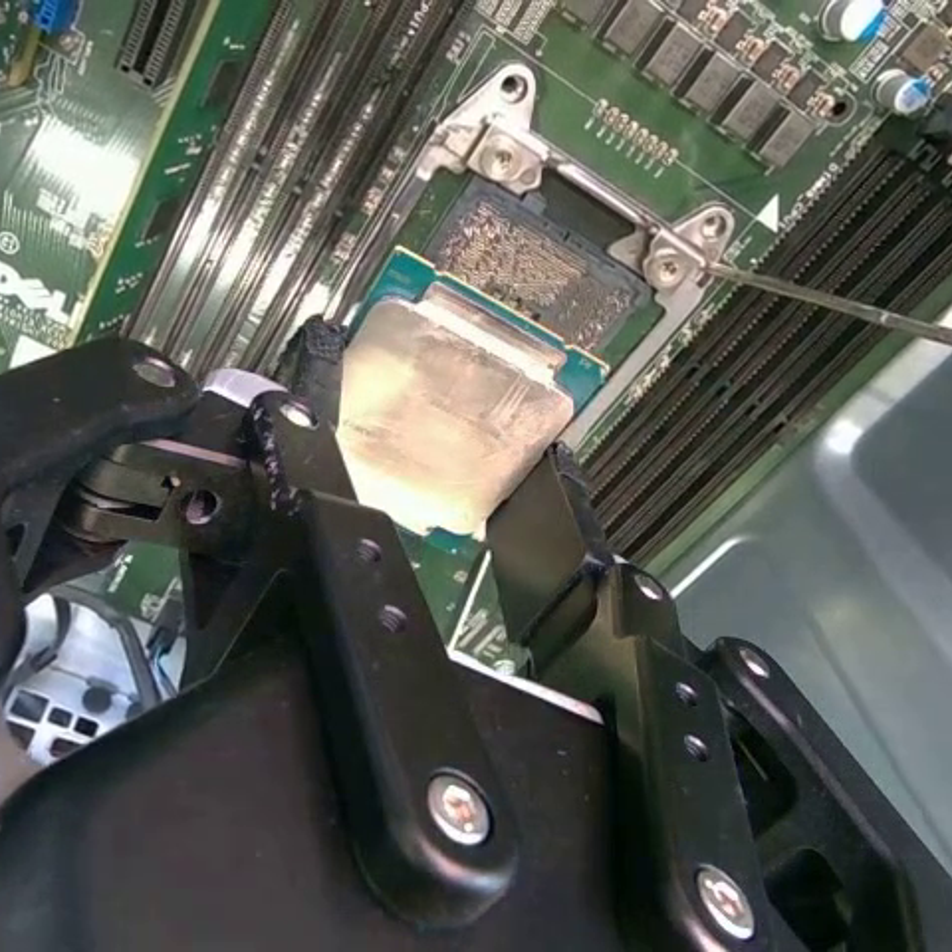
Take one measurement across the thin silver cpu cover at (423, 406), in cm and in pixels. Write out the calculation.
Physical span ≈ 4.0 cm
Edges: (345, 365), (531, 464)
Span in pixels = √((531 − 345)² + (464 − 365)²) = 211 px
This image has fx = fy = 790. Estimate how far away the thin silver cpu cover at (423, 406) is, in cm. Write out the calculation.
Depth = focal length × physical span / span in pixels = 790 × 4.0 / 211 = 15.0 cm
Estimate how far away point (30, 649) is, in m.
0.28
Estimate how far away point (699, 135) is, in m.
0.17
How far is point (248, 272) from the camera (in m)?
0.18
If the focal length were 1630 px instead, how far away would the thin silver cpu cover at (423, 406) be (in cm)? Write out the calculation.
Depth = focal length × physical span / span in pixels = 1630 × 4.0 / 211 = 30.9 cm
